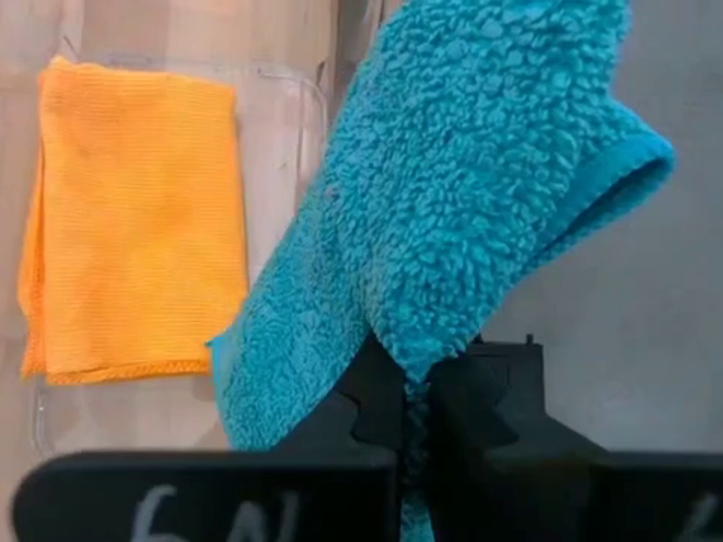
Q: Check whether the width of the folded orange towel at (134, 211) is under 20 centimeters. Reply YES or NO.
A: YES
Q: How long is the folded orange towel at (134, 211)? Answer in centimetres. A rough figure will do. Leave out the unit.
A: 15
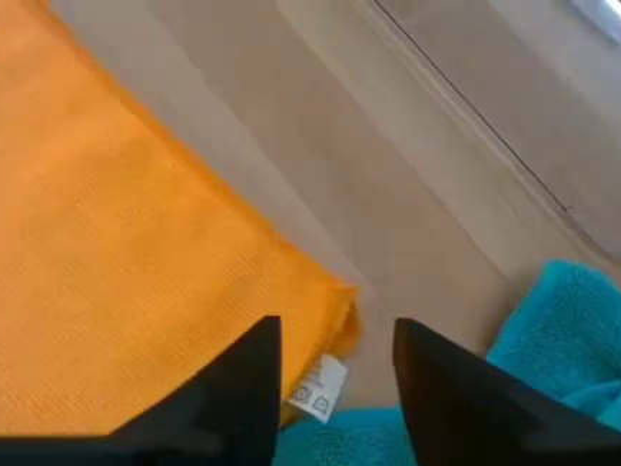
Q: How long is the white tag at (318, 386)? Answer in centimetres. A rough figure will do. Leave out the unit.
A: 2
